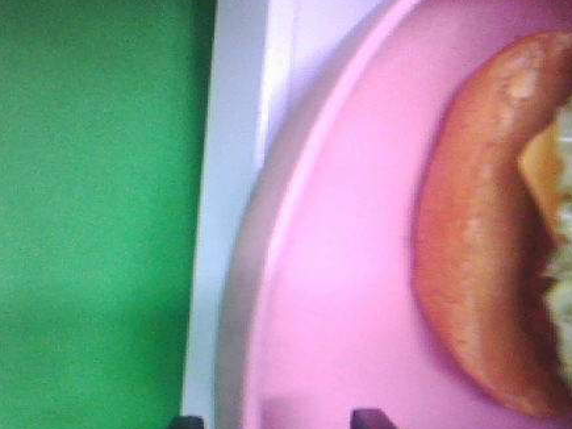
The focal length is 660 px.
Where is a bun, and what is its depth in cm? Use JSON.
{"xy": [480, 237], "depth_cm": 17.7}
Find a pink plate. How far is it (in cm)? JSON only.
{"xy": [326, 337], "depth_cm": 18.1}
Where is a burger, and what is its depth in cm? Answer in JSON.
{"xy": [554, 221], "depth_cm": 16.4}
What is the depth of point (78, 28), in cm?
18.2
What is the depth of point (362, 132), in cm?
17.7
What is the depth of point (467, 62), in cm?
19.0
